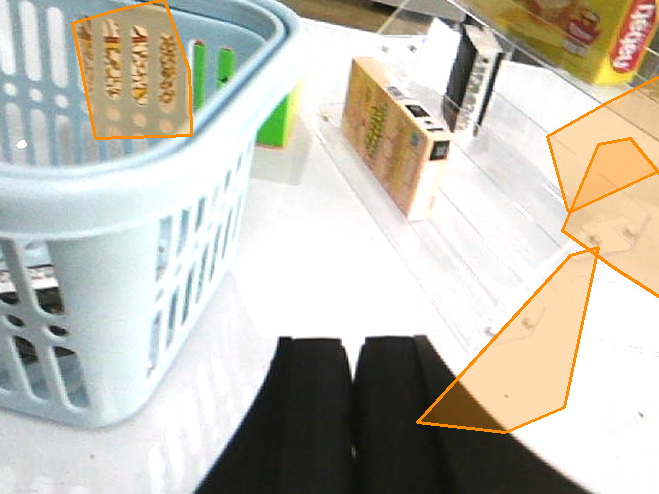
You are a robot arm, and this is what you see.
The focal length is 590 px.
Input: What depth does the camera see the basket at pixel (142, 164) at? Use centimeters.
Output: 20.2
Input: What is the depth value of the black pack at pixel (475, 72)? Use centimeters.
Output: 45.0
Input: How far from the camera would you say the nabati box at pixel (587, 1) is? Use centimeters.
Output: 40.5
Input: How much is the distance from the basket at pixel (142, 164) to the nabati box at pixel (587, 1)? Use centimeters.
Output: 34.7
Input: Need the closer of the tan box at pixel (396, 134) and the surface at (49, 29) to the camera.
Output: surface at (49, 29)
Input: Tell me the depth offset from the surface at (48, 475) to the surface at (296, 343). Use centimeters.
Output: -19.9
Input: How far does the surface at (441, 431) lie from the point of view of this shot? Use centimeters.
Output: 8.2
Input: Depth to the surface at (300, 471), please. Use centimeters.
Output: 7.8
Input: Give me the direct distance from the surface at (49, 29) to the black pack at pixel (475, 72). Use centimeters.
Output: 29.9
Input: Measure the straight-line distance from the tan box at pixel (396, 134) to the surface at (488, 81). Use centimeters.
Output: 8.5
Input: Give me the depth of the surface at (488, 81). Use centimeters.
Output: 46.0
